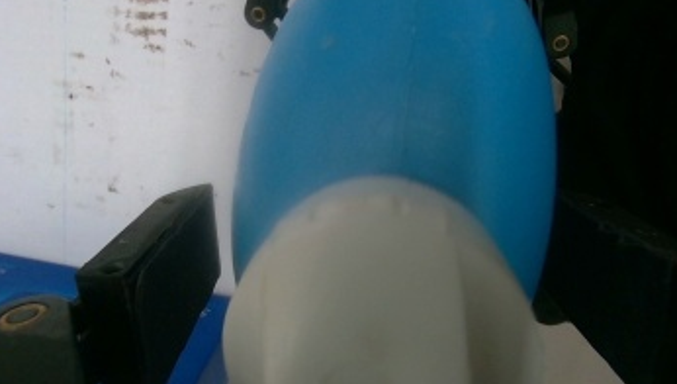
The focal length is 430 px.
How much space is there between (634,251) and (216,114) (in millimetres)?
289

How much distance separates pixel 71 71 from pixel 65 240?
141 millimetres

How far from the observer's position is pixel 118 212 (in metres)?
0.34

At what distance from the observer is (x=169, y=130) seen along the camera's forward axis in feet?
1.06

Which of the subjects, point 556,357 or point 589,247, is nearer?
point 589,247

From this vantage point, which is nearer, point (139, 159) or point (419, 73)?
point (419, 73)

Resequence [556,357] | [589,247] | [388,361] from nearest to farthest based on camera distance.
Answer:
[388,361] → [589,247] → [556,357]

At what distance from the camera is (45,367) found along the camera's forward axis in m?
0.06

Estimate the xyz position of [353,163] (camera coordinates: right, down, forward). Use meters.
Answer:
(0.002, -0.005, 0.069)

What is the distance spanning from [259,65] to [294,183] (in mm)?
253

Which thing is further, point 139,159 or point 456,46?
point 139,159

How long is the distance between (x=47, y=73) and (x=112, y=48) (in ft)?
0.19

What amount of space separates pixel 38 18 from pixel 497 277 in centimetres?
37.3

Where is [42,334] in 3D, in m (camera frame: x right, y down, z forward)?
(-0.043, 0.021, 0.061)

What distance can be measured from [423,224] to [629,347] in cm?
4.8

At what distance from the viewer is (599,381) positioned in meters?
0.39

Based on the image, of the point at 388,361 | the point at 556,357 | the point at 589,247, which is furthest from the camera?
the point at 556,357

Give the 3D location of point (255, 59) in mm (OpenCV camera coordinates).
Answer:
(-60, -95, 303)

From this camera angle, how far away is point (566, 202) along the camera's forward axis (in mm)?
91

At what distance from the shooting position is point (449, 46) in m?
0.07

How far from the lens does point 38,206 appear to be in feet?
1.14

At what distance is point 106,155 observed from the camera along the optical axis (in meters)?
0.33

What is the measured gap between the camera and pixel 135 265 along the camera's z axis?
72mm
